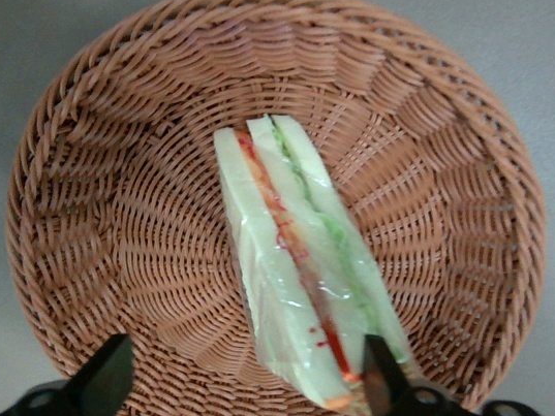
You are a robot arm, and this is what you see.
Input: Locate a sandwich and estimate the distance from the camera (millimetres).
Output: (300, 255), 172 millimetres
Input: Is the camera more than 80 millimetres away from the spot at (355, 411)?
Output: yes
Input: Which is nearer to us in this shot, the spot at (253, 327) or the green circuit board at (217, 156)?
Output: I'd need a view that shows the green circuit board, and this one doesn't.
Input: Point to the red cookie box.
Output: This photo doesn't show any red cookie box.
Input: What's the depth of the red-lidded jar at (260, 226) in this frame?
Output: I don't see any red-lidded jar in this image.
